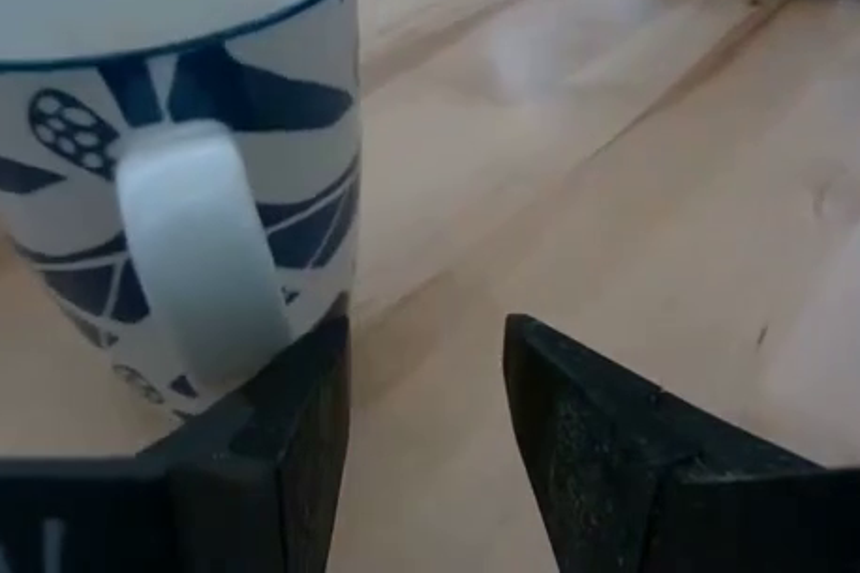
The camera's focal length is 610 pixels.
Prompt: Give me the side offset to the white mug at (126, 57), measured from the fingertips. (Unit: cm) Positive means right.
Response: -4.8

